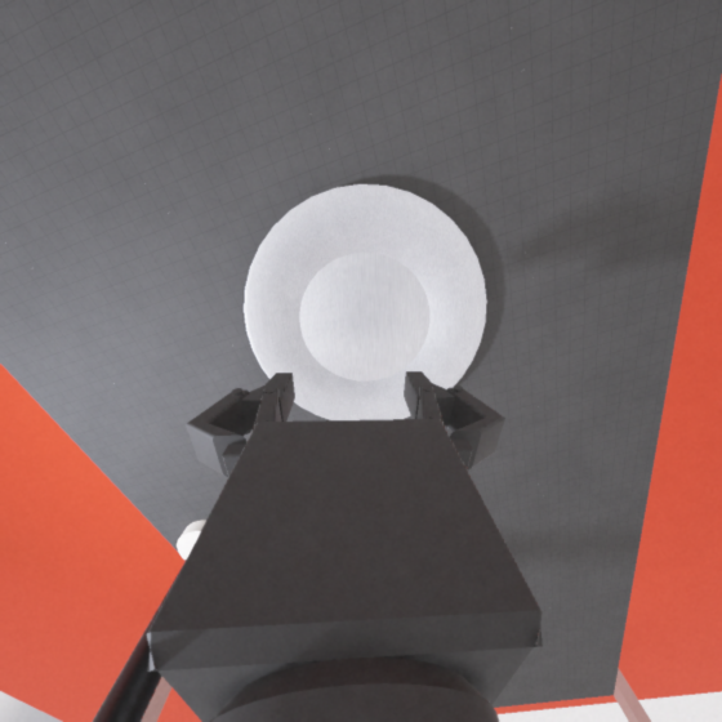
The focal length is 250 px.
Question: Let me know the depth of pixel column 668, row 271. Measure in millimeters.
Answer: approximately 243 millimeters

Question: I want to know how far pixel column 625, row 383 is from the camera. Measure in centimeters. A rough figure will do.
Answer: approximately 29 centimeters

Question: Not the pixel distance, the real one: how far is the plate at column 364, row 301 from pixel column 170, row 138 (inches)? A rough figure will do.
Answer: approximately 8 inches

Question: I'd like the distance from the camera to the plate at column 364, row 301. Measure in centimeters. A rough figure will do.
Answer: approximately 25 centimeters

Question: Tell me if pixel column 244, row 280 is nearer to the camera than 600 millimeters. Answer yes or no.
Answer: yes

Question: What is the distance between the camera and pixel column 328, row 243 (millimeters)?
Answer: approximately 228 millimeters

